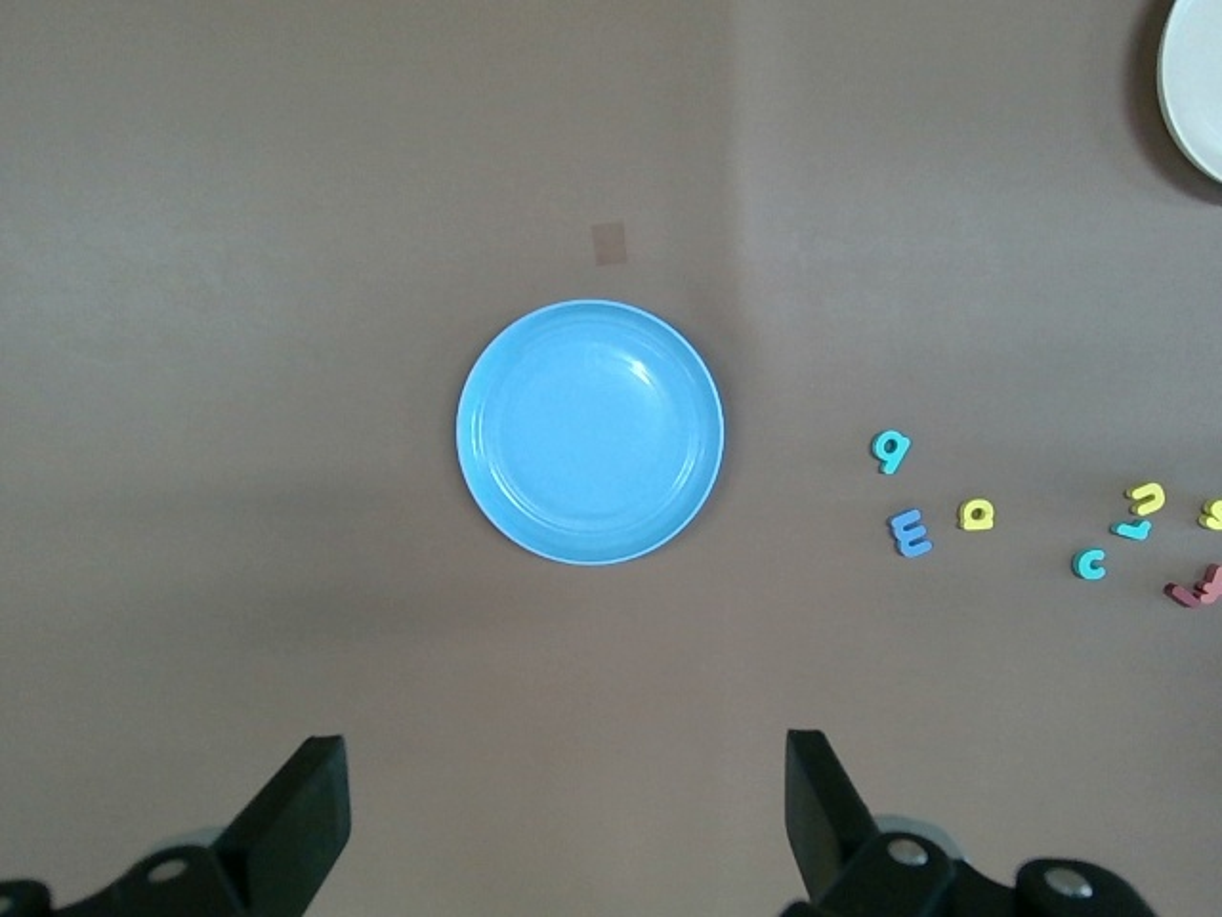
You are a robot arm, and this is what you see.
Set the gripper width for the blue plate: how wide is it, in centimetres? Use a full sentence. Edge to edge, the blue plate spans 19.8 cm.
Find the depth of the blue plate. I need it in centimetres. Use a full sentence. The distance between the lens and the blue plate is 56.9 cm.
